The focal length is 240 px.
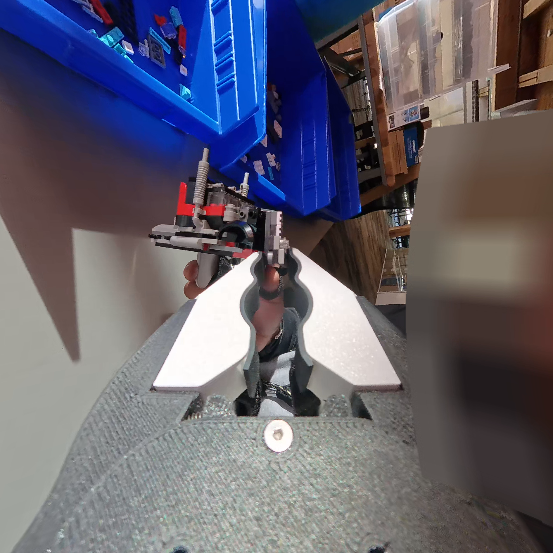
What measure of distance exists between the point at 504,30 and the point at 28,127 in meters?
7.969

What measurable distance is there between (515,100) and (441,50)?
20.114ft

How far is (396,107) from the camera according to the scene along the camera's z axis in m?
1.276

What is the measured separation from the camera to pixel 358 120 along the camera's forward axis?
4.221 metres

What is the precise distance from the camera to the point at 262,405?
262mm

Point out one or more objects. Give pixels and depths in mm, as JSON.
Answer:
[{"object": "grey table", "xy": [33, 300], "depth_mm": 171}]

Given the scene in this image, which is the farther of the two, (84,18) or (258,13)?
(258,13)

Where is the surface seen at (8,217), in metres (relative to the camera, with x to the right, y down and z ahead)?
(-0.186, -0.040, 0.164)

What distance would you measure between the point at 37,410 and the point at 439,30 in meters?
1.817

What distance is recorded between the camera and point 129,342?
223mm

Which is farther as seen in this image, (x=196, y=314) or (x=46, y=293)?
(x=46, y=293)

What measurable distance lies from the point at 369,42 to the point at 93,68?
4.907 feet

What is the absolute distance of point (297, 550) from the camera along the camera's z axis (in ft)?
0.121

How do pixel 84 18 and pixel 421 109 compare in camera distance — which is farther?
pixel 421 109

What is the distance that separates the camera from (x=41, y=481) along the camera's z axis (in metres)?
0.168

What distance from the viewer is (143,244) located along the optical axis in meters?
0.242

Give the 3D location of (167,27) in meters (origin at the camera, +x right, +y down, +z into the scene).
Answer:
(-0.125, -0.285, 0.271)

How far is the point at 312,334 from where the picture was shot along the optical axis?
79 millimetres
